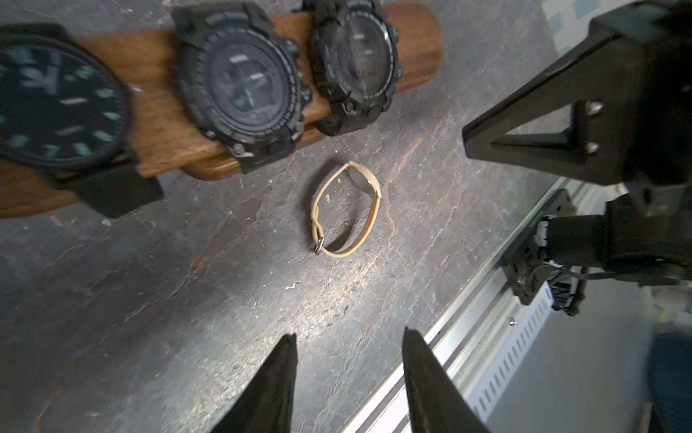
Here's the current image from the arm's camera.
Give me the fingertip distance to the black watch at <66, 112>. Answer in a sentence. That's about 12.4 cm.
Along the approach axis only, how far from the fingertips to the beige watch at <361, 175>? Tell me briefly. Looks like 12.3 cm.
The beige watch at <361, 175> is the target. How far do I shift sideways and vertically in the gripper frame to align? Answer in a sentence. Move 1.0 cm to the right and 2.4 cm up.
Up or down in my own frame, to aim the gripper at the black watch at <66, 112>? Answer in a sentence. Move up.
